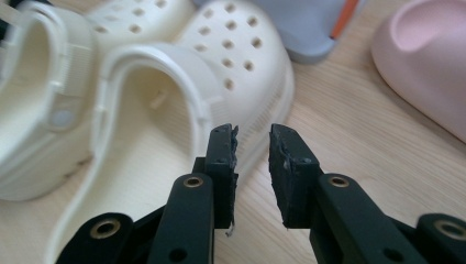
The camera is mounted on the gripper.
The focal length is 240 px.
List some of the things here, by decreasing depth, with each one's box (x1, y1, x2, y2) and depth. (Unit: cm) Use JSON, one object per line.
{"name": "white clog shoe", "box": [46, 1, 293, 263], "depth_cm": 24.2}
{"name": "white clog shoe", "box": [0, 0, 195, 200], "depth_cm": 19.5}
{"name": "pink shoe", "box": [371, 0, 466, 142], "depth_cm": 17.8}

